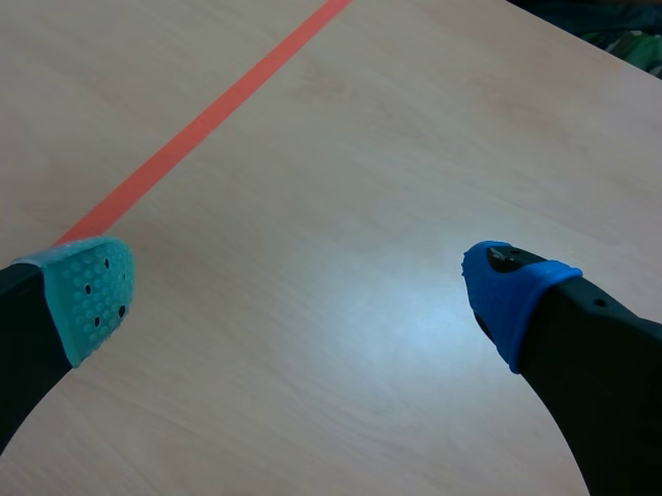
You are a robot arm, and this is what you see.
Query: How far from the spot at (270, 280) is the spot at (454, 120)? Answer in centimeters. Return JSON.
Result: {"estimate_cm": 25.2}
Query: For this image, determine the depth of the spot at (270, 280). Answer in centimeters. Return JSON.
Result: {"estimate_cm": 30.8}
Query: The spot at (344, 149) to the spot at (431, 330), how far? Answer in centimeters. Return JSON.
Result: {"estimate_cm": 17.9}
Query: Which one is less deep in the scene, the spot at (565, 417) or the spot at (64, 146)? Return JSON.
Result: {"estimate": "spot at (565, 417)"}
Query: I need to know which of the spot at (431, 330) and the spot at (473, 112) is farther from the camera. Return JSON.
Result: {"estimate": "spot at (473, 112)"}
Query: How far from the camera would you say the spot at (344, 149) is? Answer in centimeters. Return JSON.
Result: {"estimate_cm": 37.3}
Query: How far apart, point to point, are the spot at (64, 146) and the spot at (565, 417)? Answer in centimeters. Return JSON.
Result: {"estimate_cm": 38.2}
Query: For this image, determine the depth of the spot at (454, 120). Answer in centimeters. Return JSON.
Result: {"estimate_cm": 41.1}
